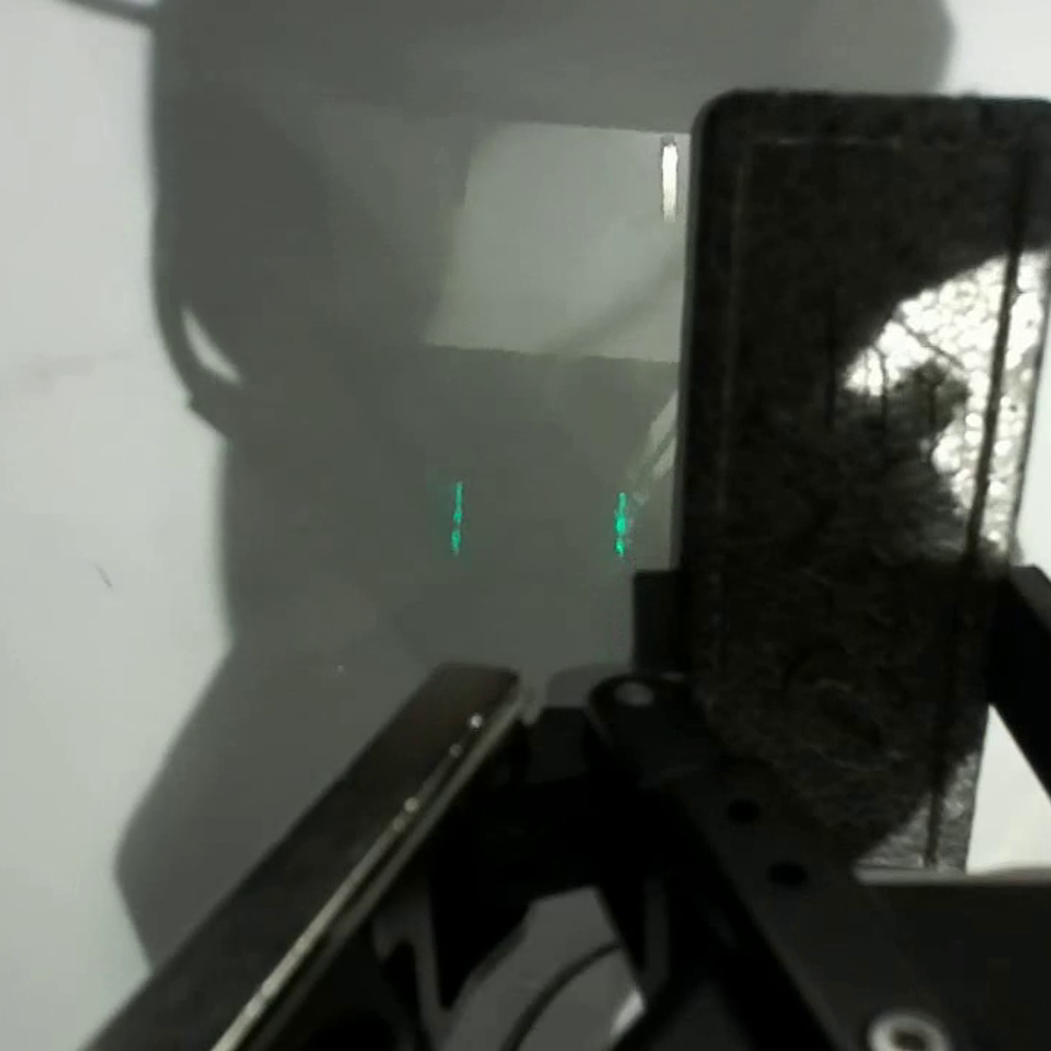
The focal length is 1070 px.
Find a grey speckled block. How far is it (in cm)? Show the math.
Pixel: (876, 224)
Edges: (685, 469), (1019, 486)
Size in the image = √((1019 − 685)² + (486 − 469)²) = 334 px
Actual size ≈ 4.7 cm
Distance from the camera = focal length × actual size / size in the image = 1070 × 4.7 / 334 = 15.1 cm
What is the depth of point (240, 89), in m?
0.276
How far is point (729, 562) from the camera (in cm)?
15.5
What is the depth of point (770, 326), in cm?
14.6
